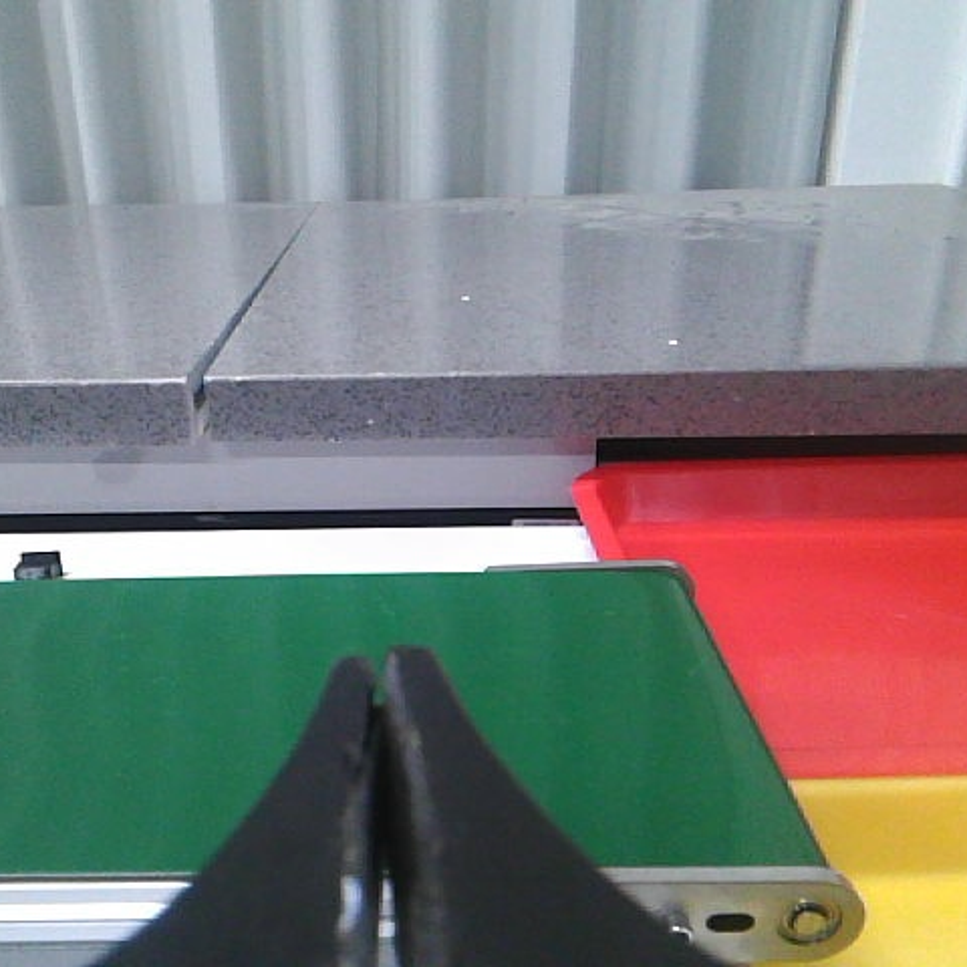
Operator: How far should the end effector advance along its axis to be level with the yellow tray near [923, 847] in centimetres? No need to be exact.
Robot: 15 cm.
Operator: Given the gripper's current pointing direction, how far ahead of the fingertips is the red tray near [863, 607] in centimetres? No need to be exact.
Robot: 31 cm.
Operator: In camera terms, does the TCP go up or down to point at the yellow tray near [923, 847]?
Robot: Down.
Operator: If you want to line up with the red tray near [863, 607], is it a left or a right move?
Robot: Right.
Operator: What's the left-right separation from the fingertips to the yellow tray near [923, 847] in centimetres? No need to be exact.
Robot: Right: 17 cm.
